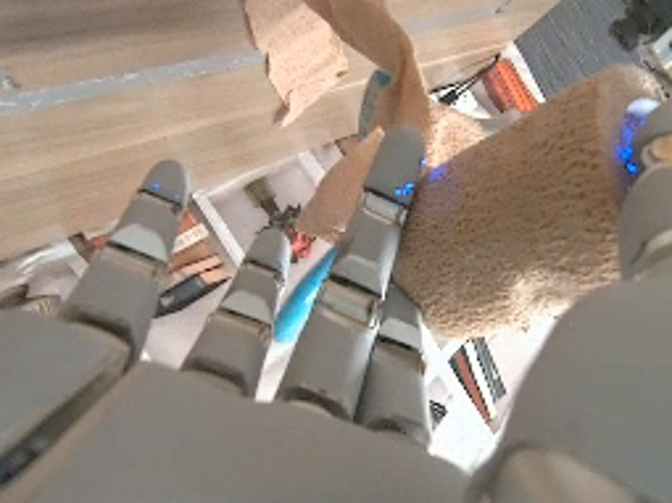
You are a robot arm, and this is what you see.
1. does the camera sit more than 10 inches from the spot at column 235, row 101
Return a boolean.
true
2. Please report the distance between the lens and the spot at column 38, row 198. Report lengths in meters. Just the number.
0.490
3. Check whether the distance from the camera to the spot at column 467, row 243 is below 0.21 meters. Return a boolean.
true
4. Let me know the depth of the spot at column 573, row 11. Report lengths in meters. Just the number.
1.949
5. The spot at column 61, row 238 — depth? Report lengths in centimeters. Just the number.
60.0
